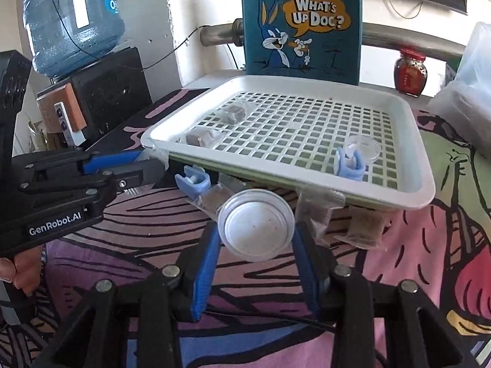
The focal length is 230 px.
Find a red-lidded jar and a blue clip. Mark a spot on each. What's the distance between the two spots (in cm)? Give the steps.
Red-lidded jar: at (410, 70), depth ≈ 38.3 cm
Blue clip: at (197, 182), depth ≈ 22.0 cm
Difference in the image plane ≈ 44.9 cm
Depth difference = 38.3 - 22.0 = 16.3 cm
Distance = √(difference in the image plane² + depth difference²) = √(44.9² + 16.3²) = 47.8 cm
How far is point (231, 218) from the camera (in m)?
0.123
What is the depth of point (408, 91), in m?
0.413
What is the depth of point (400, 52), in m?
0.392
